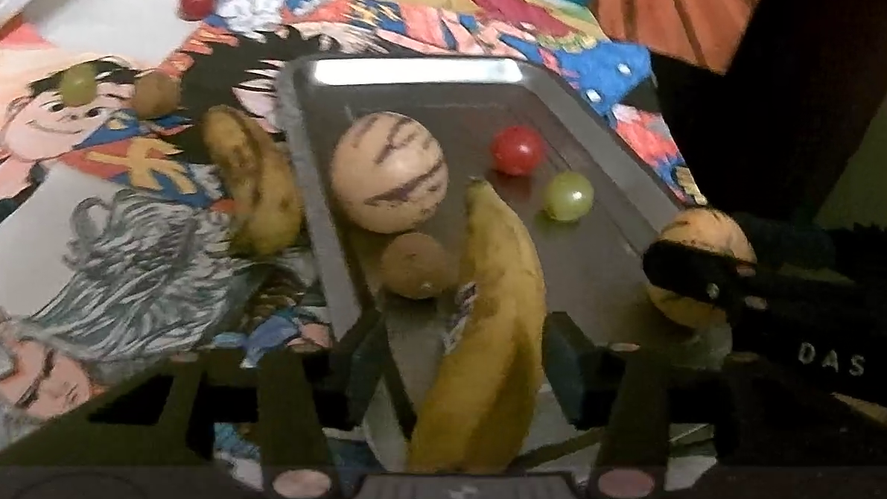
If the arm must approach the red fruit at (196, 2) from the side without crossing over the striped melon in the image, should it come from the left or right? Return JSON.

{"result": "left"}

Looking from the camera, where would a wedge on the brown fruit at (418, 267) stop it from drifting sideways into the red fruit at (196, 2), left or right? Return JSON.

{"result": "left"}

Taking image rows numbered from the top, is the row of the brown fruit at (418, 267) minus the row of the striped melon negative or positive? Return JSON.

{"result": "positive"}

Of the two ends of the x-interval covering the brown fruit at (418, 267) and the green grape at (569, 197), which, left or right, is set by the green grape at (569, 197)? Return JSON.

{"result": "right"}

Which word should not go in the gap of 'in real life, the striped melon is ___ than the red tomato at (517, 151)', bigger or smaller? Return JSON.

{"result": "smaller"}

